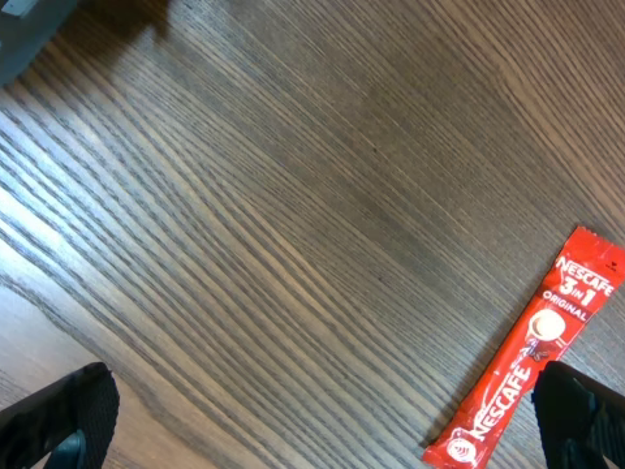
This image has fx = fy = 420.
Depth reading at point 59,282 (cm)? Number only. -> 21.5
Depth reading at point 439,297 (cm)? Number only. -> 22.2
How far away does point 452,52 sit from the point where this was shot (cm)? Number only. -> 19.3
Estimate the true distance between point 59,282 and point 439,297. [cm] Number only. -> 19.4
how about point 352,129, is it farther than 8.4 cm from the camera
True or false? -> True
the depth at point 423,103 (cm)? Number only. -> 19.8
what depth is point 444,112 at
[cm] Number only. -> 19.9
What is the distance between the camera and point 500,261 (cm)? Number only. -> 21.8
